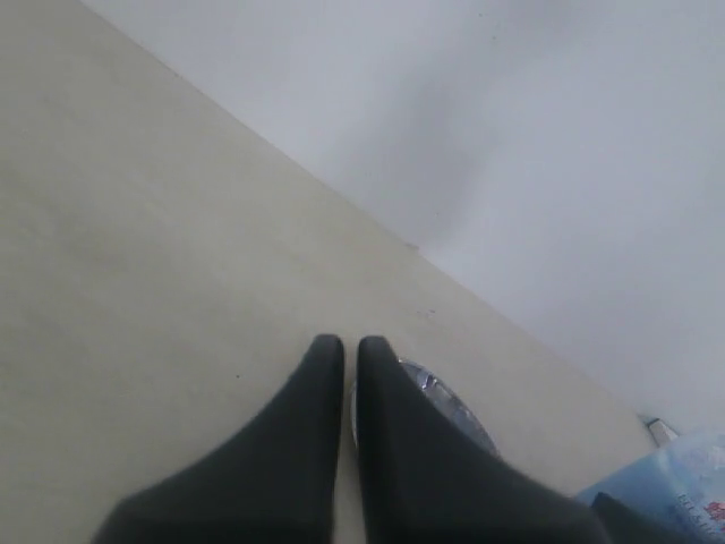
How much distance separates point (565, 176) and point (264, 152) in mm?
375

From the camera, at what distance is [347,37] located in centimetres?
59.1

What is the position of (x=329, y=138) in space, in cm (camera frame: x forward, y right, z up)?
(66.0, -3.7, 12.8)

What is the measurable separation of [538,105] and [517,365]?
34.7 cm

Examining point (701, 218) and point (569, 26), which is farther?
point (701, 218)

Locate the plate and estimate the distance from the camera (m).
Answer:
(448, 401), 0.534 m

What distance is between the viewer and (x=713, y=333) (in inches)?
34.48

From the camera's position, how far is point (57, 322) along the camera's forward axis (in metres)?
0.319

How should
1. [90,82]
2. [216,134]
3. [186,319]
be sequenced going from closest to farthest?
[186,319]
[90,82]
[216,134]

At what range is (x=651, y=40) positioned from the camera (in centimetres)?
60.7

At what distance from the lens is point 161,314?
1.246ft

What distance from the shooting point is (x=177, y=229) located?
457mm

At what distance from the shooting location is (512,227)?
0.743 meters

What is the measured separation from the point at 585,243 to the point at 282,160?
421 millimetres

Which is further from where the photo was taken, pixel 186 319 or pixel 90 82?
pixel 90 82

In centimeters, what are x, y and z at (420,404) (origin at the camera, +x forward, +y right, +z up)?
(8.5, 0.9, -2.4)

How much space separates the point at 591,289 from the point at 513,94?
0.336 meters

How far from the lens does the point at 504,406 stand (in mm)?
648
